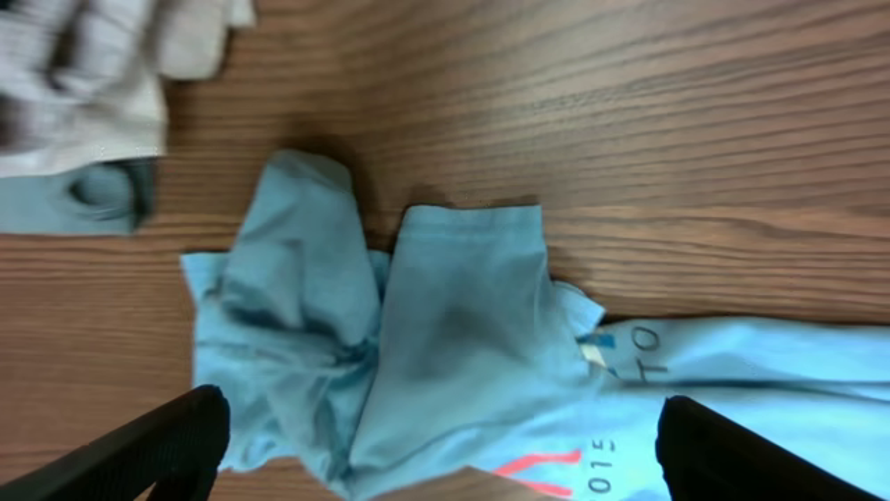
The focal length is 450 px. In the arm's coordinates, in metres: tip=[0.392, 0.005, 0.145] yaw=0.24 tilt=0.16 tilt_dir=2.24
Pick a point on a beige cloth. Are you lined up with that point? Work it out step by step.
Beige cloth: at (91, 50)
Where the gripper would land: (463, 233)
Gap right in the picture ≈ -0.131 m
Gap up in the picture ≈ 0.078 m
Picture right, in the arm's axes = (cos(yaw), sin(yaw)) = (cos(0.24), sin(0.24)) = (0.971, 0.238)
Picture up, in the arm's axes = (-sin(yaw), cos(yaw)) = (-0.238, 0.971)
Move = gap right × picture right + gap up × picture up = -0.131 × (0.971, 0.238) + 0.078 × (-0.238, 0.971) = (-0.146, 0.045) m
Target = tip + move = (0.392, 0.005) + (-0.146, 0.045) = (0.246, 0.050) m
Distance to move = √((-0.146)² + 0.045²) = 0.153 m
Lined up (within 0.02 m)? 0.153 ≥ 0.02, so no
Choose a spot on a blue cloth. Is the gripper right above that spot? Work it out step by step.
Blue cloth: at (399, 368)
Where the gripper would land: (463, 233)
Gap right in the picture ≈ -0.028 m
Gap up in the picture ≈ -0.058 m
Picture right, in the arm's axes = (cos(yaw), sin(yaw)) = (cos(0.24), sin(0.24)) = (0.971, 0.238)
Picture up, in the arm's axes = (-sin(yaw), cos(yaw)) = (-0.238, 0.971)
Move = gap right × picture right + gap up × picture up = -0.028 × (0.971, 0.238) + (-0.058) × (-0.238, 0.971) = (-0.013, -0.063) m
Target = tip + move = (0.392, 0.005) + (-0.013, -0.063) = (0.379, -0.058) m
Distance to move = √((-0.013)² + (-0.063)²) = 0.064 m
Lined up (within 0.02 m)? 0.064 ≥ 0.02, so no
